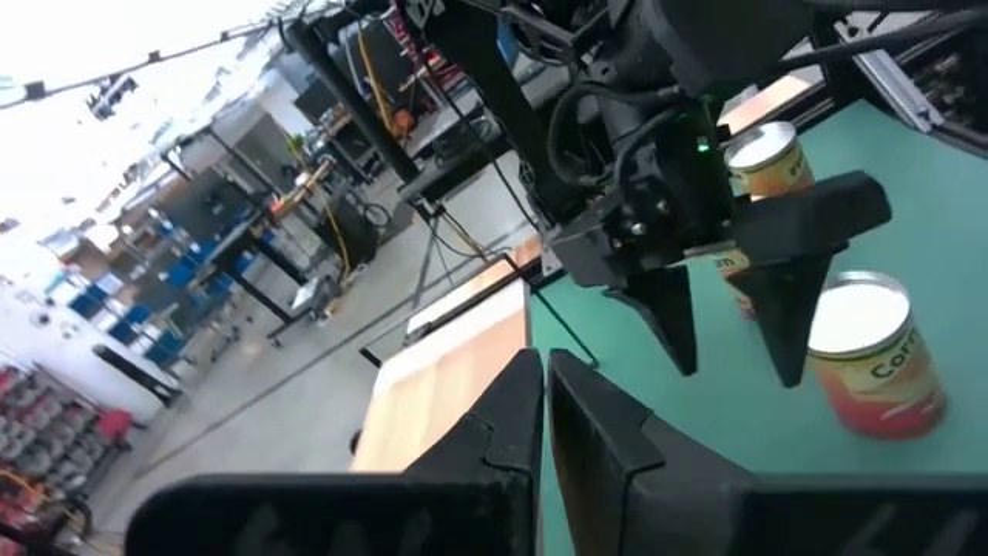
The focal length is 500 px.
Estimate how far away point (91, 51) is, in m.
3.32
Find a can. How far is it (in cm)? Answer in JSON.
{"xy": [869, 355], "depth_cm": 29.3}
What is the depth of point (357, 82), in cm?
111.8
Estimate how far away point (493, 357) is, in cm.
43.6
